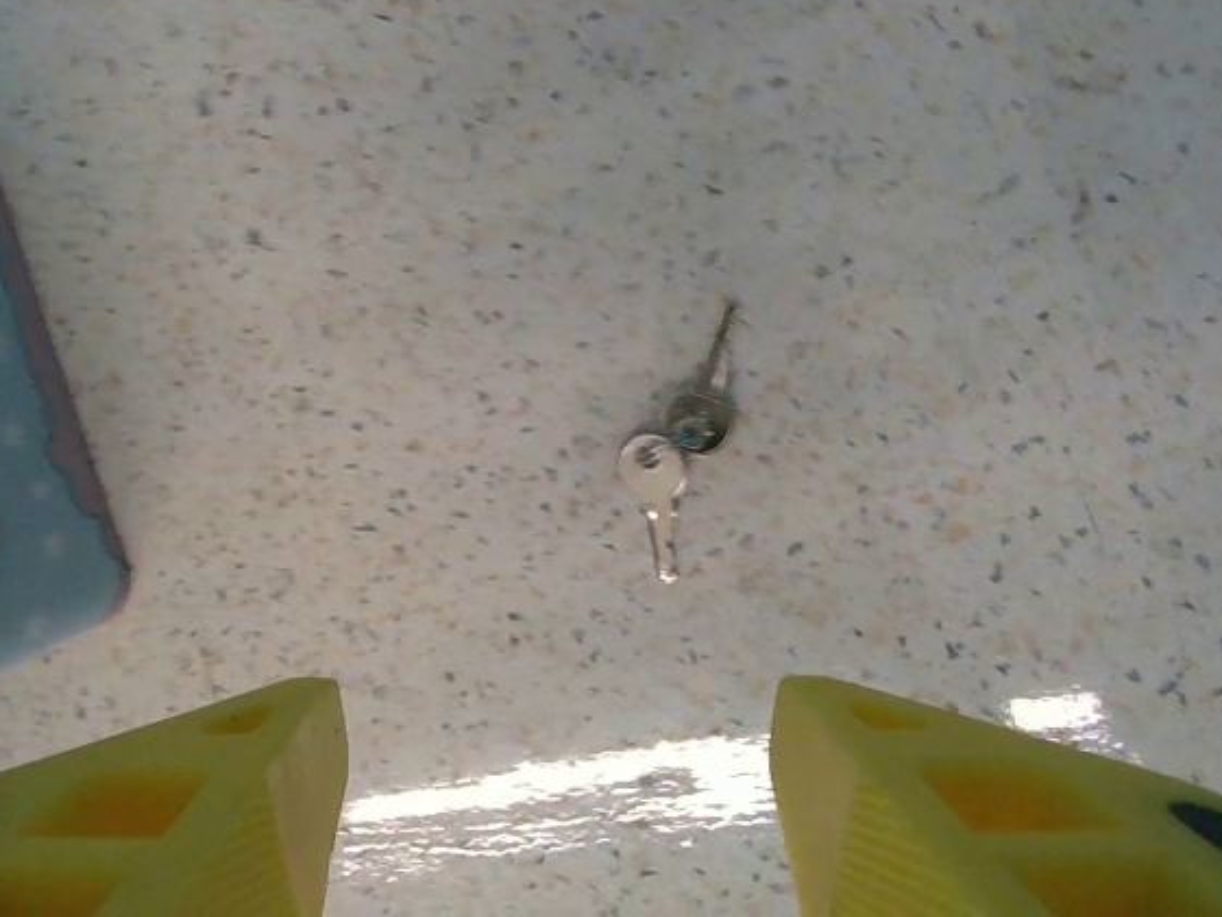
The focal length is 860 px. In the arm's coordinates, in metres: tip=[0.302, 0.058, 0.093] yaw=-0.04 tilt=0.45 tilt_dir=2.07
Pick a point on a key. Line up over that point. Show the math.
Key: pixel (650, 460)
Where the gripper would land: (652, 542)
Offset right in the image: about -0.001 m
Offset up in the image: about 0.016 m
Image right, in the arm's axes = (cos(yaw), sin(yaw)) = (cos(-0.04), sin(-0.04)) = (0.999, -0.040)
Image up, in the arm's axes = (-sin(yaw), cos(yaw)) = (0.040, 0.999)
Move = offset right * image right + offset up * image up = -0.001 * (0.999, -0.040) + 0.016 * (0.040, 0.999) = (0.000, 0.016) m
Goal = tip + move = (0.302, 0.058) + (0.000, 0.016) = (0.302, 0.074) m
Distance to move = sqrt(0.000^2 + 0.016^2) = 0.016 m
Lined up already (within 0.02 m)? 0.016 < 0.02, so yes
